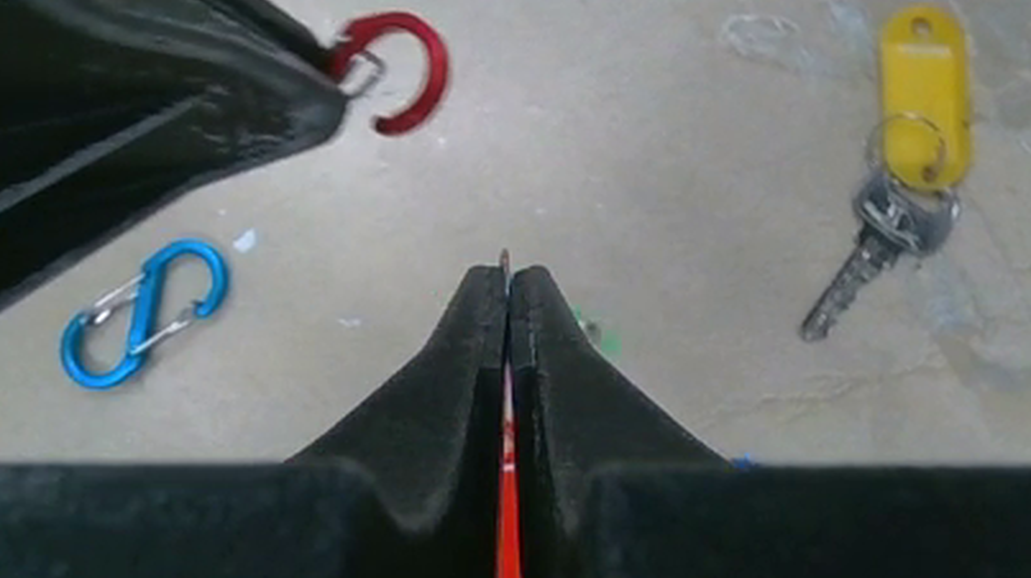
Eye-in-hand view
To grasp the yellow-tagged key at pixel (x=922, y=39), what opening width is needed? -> 2.2 centimetres
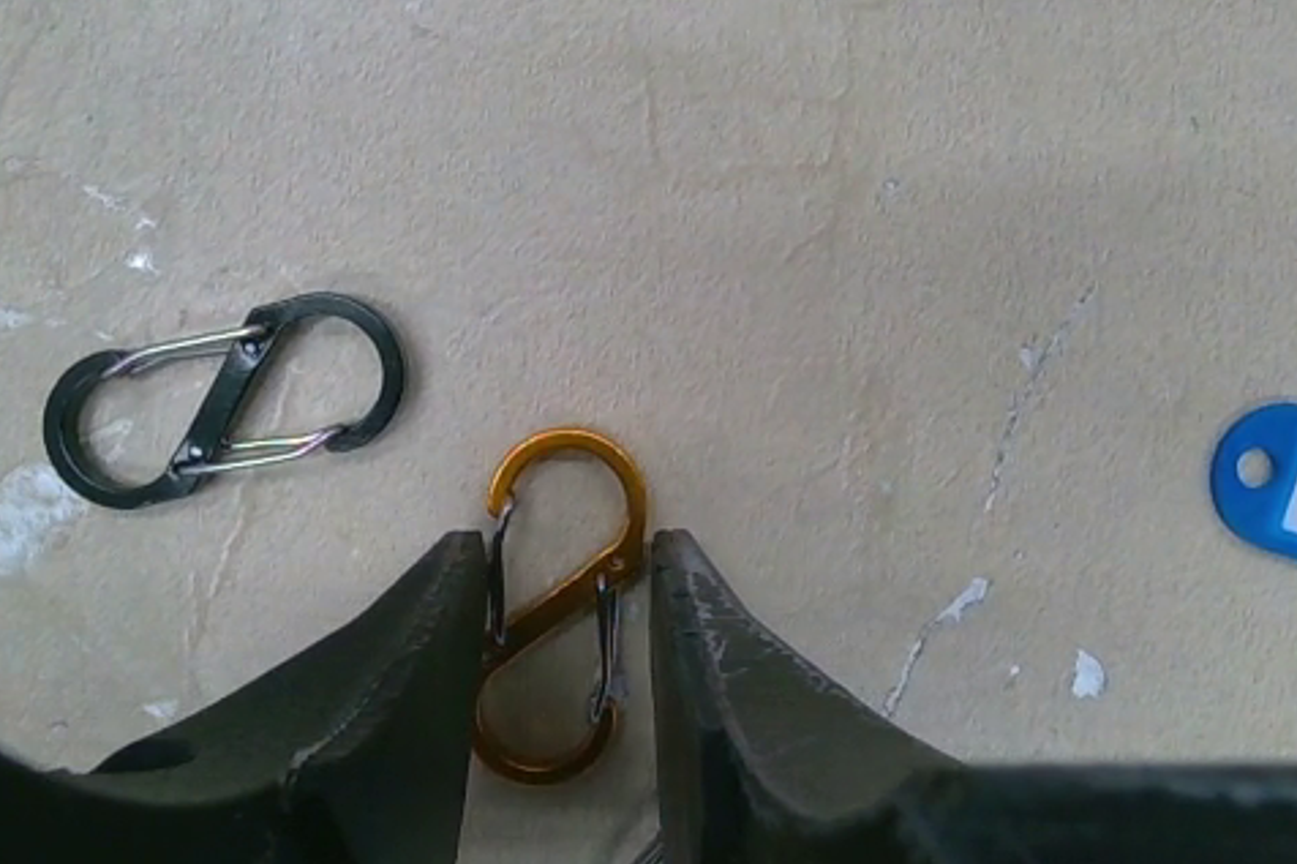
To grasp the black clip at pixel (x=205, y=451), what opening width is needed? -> 2.0 centimetres
